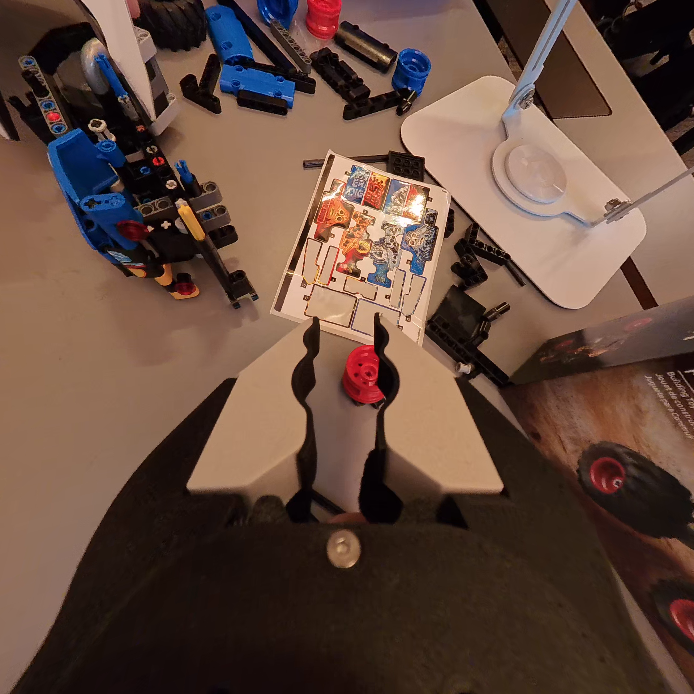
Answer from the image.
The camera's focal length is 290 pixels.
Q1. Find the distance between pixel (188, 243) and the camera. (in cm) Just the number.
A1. 14.8

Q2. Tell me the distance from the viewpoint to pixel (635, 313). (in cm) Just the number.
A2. 17.3

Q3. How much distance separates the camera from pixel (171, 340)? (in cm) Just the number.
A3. 17.7

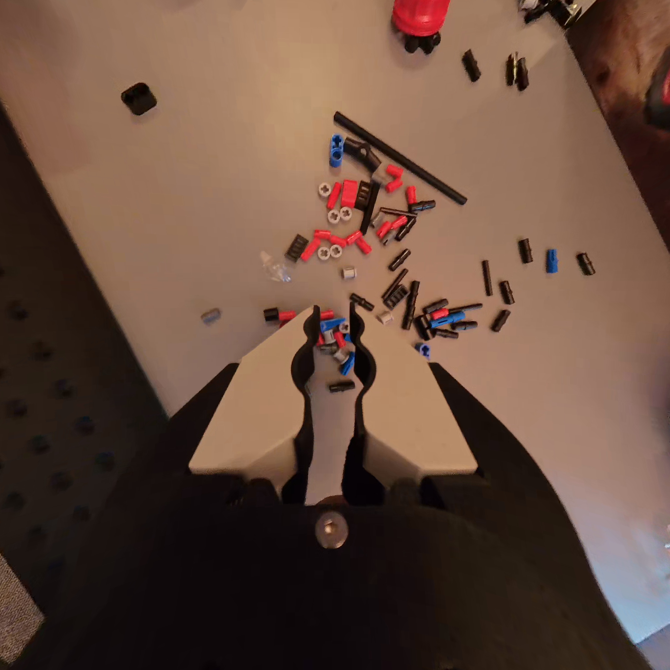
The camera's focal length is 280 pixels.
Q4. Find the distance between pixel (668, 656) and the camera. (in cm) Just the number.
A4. 23.9

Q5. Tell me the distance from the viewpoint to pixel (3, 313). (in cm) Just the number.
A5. 13.5

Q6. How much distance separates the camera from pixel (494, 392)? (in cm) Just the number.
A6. 19.6

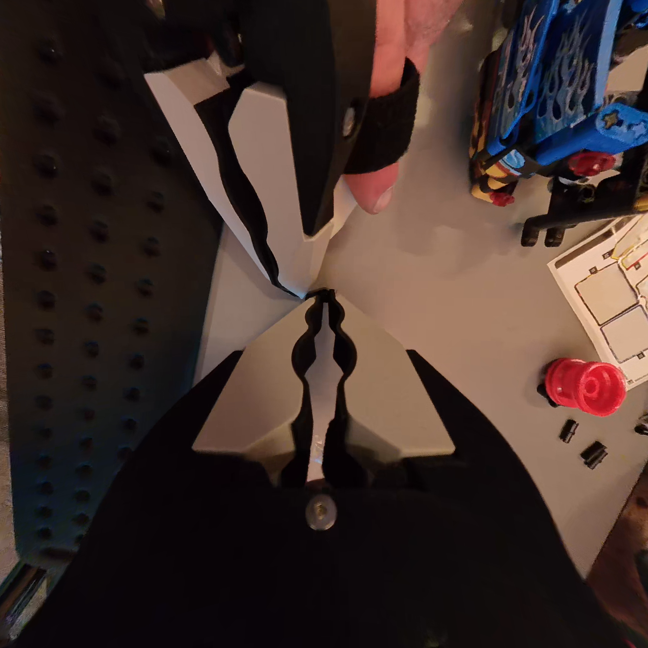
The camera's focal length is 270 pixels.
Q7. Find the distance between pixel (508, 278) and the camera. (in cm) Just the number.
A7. 15.9

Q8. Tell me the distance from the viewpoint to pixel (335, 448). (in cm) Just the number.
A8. 19.1

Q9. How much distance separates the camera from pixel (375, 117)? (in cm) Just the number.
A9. 7.5

